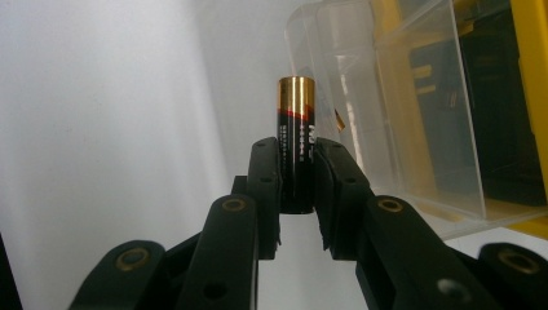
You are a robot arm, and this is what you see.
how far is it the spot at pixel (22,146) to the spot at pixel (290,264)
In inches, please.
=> Roughly 8.5 in.
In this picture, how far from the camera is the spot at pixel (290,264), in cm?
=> Estimated at 23.1 cm.
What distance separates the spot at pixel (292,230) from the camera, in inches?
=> The spot at pixel (292,230) sits about 9.1 in away.
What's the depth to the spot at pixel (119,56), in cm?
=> Roughly 20.5 cm from the viewpoint.
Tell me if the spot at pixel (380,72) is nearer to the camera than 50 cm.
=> yes
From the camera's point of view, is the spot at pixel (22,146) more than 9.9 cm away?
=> yes
